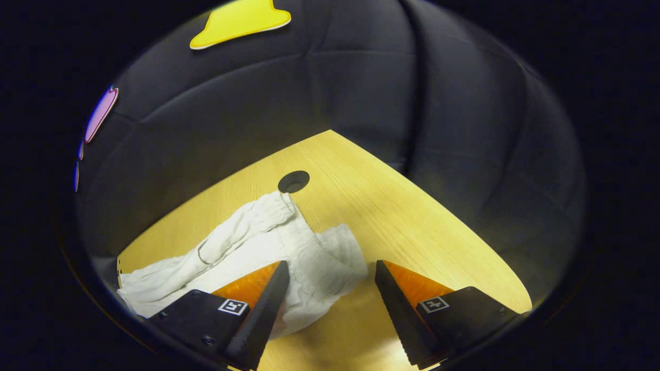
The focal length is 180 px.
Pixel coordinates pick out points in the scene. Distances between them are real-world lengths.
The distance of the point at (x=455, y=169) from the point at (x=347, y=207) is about 0.305 metres.
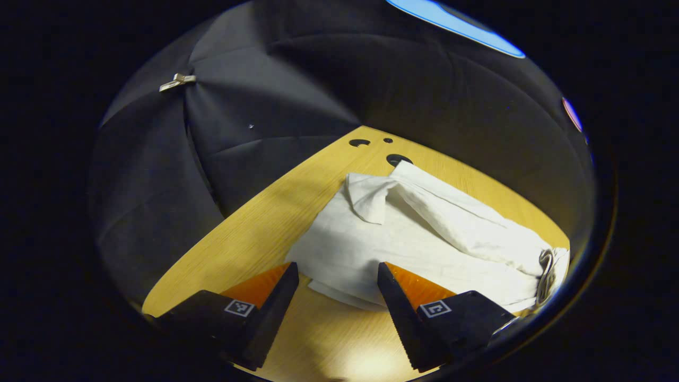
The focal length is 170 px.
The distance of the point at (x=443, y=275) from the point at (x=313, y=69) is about 0.510 metres.
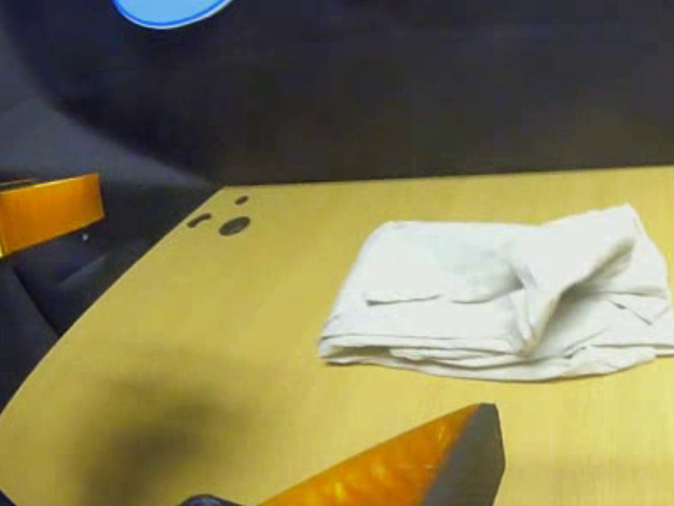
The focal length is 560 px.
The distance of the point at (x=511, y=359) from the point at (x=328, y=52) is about 0.491 metres.
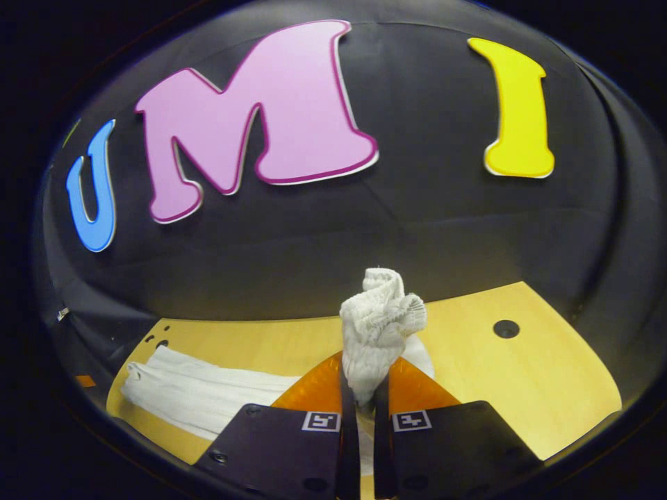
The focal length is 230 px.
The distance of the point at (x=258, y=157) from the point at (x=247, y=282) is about 0.290 metres.
